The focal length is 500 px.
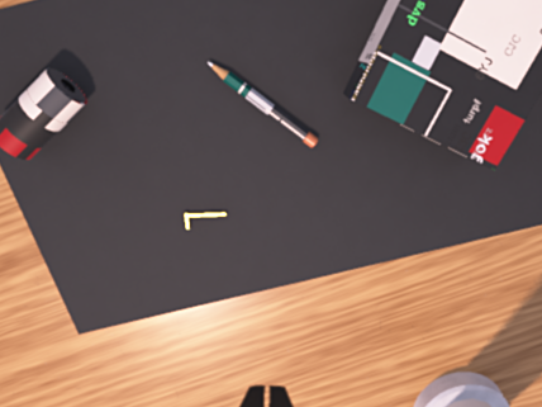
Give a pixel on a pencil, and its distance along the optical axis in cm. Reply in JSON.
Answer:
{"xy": [265, 105], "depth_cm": 37.9}

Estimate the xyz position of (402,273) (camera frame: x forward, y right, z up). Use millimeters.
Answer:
(430, 115, -61)

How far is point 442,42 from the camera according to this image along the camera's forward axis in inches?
12.79

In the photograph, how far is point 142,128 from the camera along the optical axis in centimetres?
39.4

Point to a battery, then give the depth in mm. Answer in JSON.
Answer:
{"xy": [38, 114], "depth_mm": 360}

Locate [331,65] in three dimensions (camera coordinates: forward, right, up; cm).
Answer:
(37.7, 4.5, 10.3)

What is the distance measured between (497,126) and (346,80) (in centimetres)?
11.4

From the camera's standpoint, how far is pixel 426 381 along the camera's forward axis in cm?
46.5

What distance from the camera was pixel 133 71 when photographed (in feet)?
1.252

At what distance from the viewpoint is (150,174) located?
0.405 meters

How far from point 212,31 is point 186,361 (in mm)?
285

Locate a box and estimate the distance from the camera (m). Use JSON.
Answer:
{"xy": [471, 36], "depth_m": 0.323}

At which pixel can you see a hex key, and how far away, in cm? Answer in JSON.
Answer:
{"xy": [201, 214], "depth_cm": 41.1}

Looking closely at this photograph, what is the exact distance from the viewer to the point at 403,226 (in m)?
0.415

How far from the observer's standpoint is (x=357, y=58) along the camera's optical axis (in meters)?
0.375

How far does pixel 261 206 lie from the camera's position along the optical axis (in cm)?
41.2
